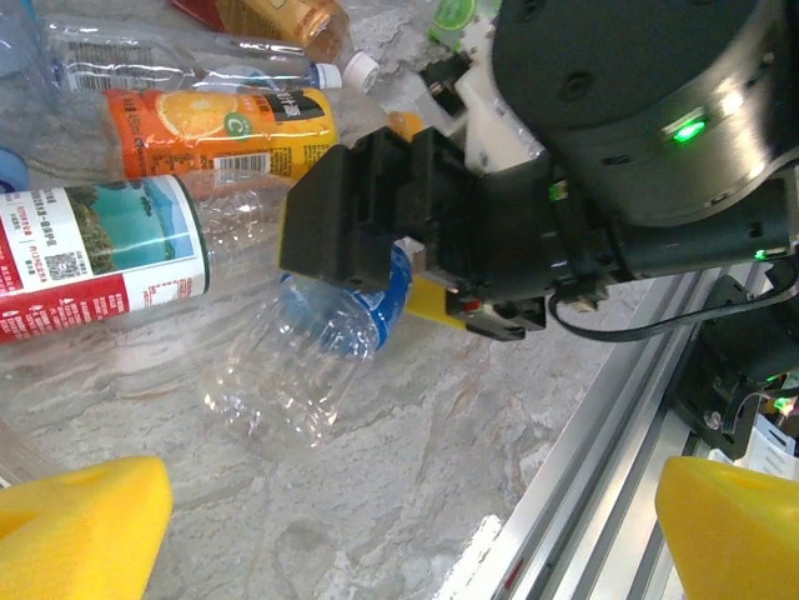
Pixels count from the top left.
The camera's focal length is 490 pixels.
To get the orange-label bottle at (219,129) sliding toward the red-and-teal-label bottle at (99,250), which side of it do I hit, left or right, camera view? Answer: Right
Putting the orange-label bottle at (219,129) and the red-and-teal-label bottle at (99,250) in a lunchbox without changing their sideways order in the image, on which side does the orange-label bottle at (219,129) end up: left or right? Answer: Right
